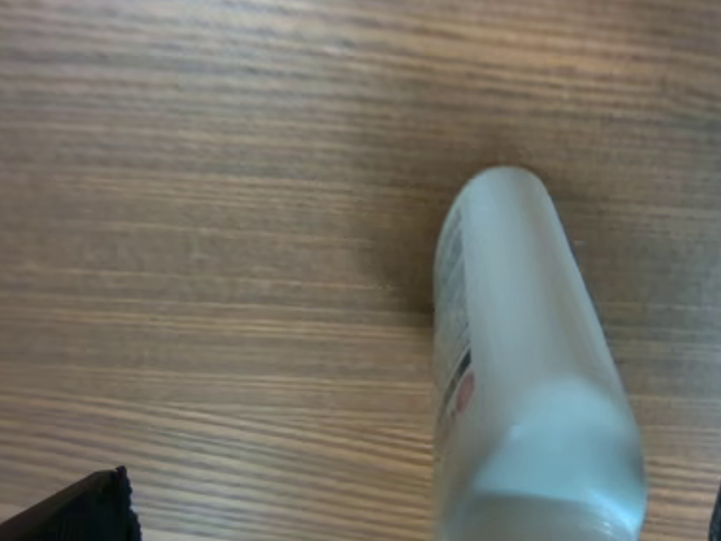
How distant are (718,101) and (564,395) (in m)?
0.104

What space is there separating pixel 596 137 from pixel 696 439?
0.117 meters

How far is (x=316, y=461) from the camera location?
23.1 centimetres

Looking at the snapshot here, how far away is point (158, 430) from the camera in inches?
9.18

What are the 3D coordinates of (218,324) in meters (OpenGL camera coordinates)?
(-0.044, -0.017, -0.204)

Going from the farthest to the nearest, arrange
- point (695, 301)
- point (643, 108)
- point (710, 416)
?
point (710, 416), point (695, 301), point (643, 108)

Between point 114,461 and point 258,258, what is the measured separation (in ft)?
0.370

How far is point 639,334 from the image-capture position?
0.184m

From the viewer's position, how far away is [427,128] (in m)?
0.162

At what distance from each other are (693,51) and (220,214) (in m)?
0.131

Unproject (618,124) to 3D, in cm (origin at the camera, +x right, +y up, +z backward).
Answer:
(6.6, 3.7, -15.3)

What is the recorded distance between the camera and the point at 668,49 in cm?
14.3

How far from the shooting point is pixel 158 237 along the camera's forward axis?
0.190 metres

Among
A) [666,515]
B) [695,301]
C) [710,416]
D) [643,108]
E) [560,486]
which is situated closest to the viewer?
[560,486]

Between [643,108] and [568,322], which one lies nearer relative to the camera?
[568,322]

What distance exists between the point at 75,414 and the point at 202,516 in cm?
6.5

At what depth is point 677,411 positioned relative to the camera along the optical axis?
0.646ft

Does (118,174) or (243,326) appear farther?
(243,326)

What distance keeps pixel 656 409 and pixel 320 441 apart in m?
0.117

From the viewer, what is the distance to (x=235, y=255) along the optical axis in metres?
0.190

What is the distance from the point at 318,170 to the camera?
0.172 meters

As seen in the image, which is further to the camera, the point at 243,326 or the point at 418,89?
the point at 243,326

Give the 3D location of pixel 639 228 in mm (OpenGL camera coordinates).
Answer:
(78, 12, -167)
